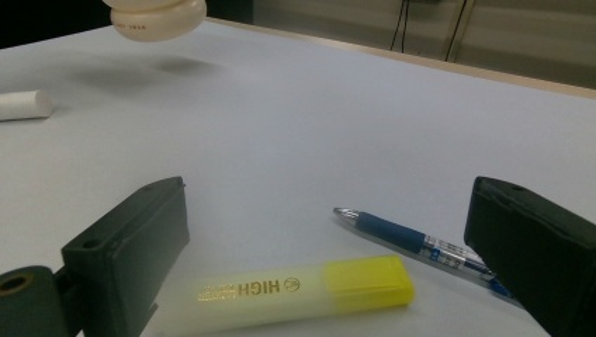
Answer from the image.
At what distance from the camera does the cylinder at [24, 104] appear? About 271 millimeters.
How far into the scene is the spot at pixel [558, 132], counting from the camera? About 278 millimeters.
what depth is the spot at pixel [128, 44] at About 458 millimeters.
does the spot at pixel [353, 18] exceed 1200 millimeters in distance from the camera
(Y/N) Y.
